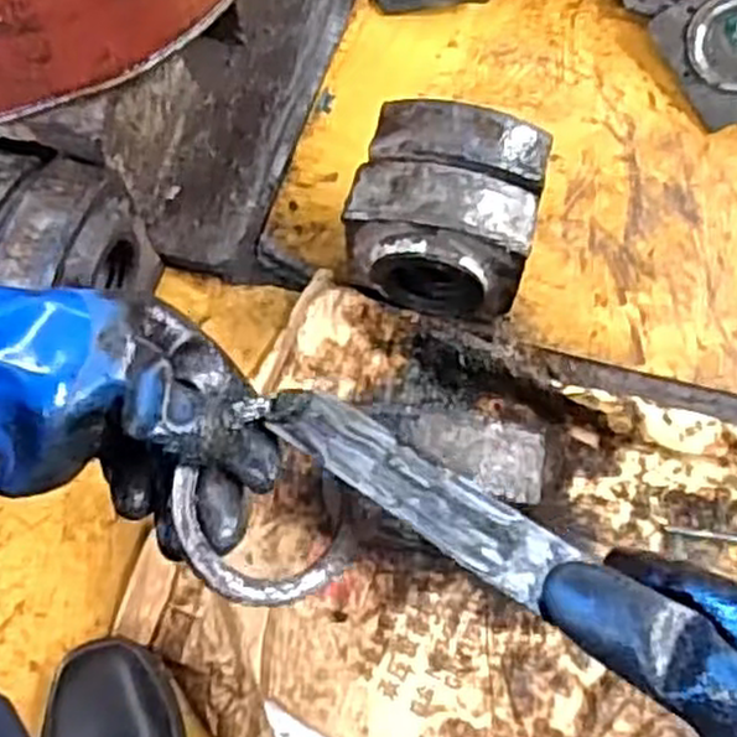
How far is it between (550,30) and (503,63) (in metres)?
0.077

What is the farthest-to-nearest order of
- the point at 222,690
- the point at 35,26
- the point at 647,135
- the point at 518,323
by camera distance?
the point at 647,135
the point at 518,323
the point at 222,690
the point at 35,26

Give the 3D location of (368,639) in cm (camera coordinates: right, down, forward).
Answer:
(0.0, 21.2, 74.2)

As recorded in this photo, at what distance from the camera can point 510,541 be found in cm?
36.5

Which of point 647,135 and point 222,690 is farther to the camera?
point 647,135

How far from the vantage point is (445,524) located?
370 mm

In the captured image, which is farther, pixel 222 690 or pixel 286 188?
pixel 286 188

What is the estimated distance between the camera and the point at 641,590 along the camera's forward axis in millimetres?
325

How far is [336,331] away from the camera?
81.6 cm

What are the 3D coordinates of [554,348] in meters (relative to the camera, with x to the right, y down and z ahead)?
(0.173, -0.019, 0.845)

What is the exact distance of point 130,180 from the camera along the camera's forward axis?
0.816 metres

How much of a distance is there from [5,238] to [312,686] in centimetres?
42.1

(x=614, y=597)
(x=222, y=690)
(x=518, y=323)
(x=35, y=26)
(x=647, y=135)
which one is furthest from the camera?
(x=647, y=135)

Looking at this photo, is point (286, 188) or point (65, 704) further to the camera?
point (286, 188)

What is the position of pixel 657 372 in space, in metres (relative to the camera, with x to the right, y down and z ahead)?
(0.264, 0.002, 0.830)

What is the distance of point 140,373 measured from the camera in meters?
0.376

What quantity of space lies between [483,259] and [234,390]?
362 millimetres

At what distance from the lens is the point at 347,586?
753mm

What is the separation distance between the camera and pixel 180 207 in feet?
2.874

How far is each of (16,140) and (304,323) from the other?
11.46 inches

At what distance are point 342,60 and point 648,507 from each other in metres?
0.566

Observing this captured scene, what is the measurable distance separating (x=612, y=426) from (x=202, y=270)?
1.343 ft

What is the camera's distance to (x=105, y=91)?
28.57 inches
